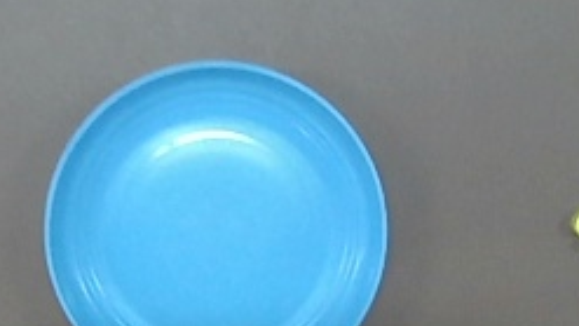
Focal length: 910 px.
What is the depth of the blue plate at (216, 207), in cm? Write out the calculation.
Physical size ≈ 19.5 cm
Opposite edges: (45, 231), (385, 231)
Apparent size = 385 - 45 = 340 px
Distance = focal length * physical size / apparent size = 910 * 19.5 / 340 = 52.2 cm
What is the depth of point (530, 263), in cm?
54.5
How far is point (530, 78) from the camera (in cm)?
52.7
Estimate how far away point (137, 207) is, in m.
0.53
